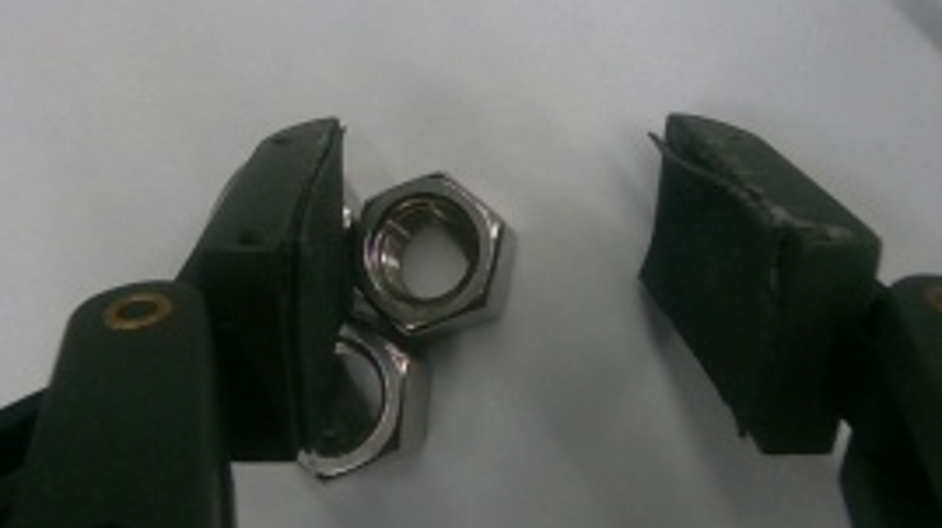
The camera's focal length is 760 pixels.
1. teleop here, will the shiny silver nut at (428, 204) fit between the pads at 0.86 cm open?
No.
